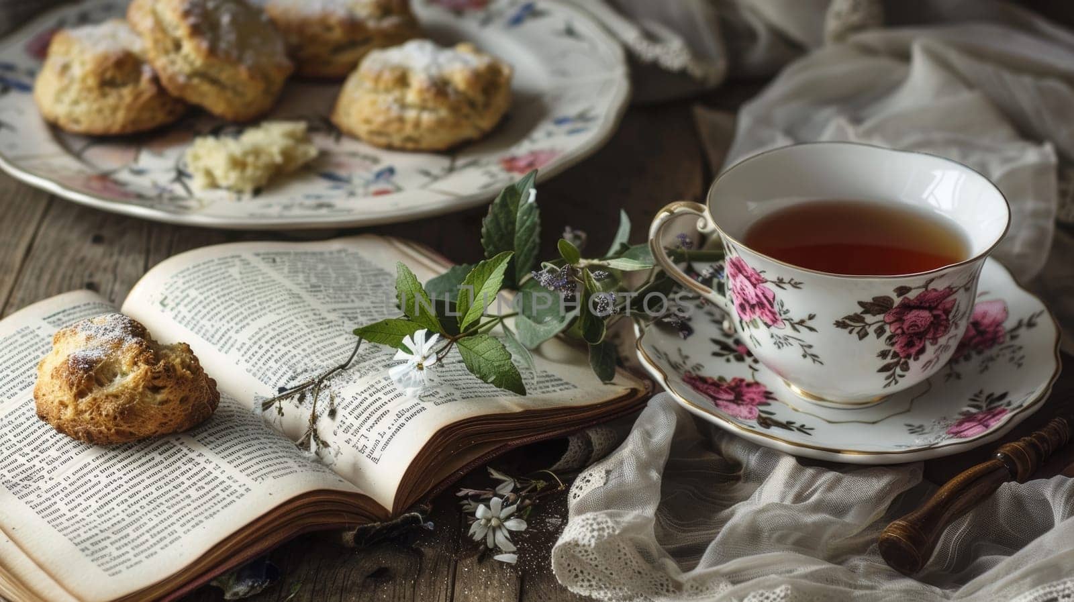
From where the picture was taken, the scone crumb seen at (250, 156) is about 66 cm away.
From where the picture was taken, the golden brown scone seen at (119, 384) is about 50 cm away.
From where the picture was taken, the spot at (139, 241) is about 66 cm away.
